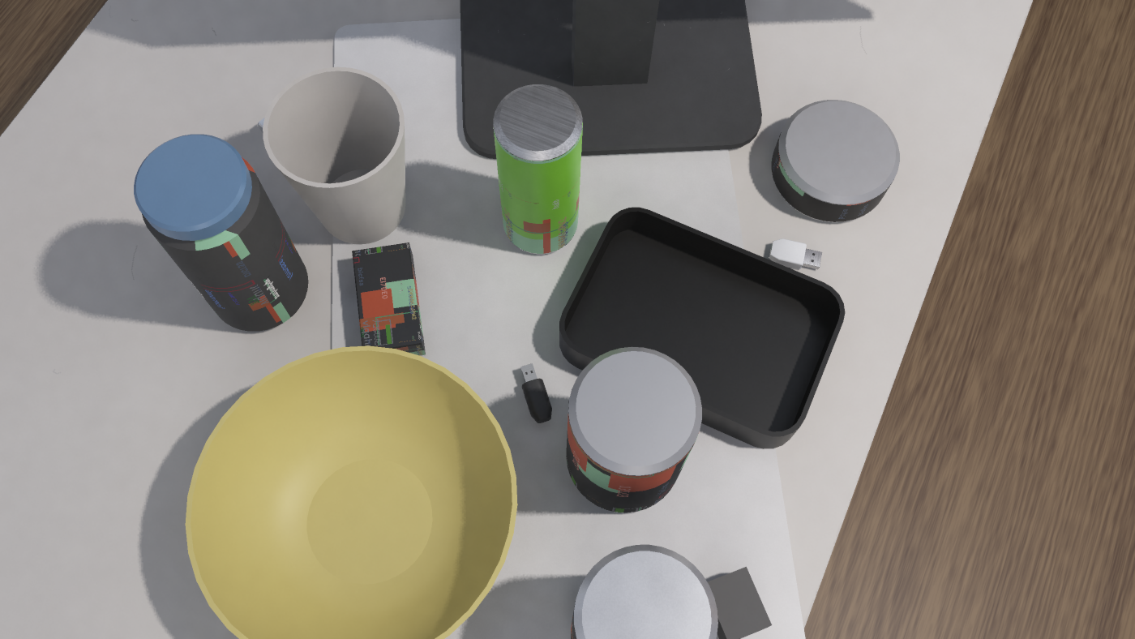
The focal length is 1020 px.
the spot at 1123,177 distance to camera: 151.2 centimetres
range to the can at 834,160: 71.0 centimetres
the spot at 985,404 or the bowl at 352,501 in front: The bowl at 352,501
